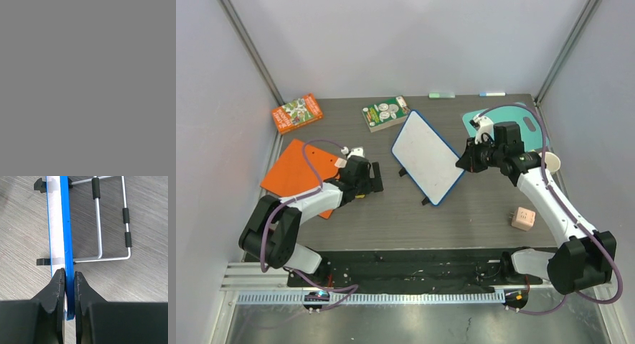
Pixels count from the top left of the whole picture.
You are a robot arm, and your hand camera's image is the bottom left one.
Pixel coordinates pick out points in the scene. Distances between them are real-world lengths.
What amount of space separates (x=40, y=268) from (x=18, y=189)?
17.7 centimetres

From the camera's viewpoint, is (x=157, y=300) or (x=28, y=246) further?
(x=28, y=246)

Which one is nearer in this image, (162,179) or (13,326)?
(13,326)

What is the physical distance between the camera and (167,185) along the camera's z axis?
0.970ft

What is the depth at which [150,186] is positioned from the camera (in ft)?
0.994

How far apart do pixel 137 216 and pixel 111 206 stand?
4.9 centimetres

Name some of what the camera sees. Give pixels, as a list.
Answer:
- wire stand [110,216]

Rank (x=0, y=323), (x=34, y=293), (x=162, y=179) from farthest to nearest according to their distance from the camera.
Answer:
1. (x=34, y=293)
2. (x=162, y=179)
3. (x=0, y=323)

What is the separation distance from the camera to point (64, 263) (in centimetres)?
13.0

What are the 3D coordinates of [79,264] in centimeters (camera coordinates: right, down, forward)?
(-0.8, 0.8, 34.1)

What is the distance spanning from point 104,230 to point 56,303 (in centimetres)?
26.2

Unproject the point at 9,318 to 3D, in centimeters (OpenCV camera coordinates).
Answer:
(-1.4, 1.1, 3.3)

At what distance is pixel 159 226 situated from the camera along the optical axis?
30.1cm

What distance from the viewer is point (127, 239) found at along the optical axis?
311mm

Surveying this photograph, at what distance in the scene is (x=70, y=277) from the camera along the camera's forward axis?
12.5cm

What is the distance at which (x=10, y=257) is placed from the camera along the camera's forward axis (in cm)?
38.5

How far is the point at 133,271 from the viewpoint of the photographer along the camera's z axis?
1.032 feet

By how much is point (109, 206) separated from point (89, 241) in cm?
7.2
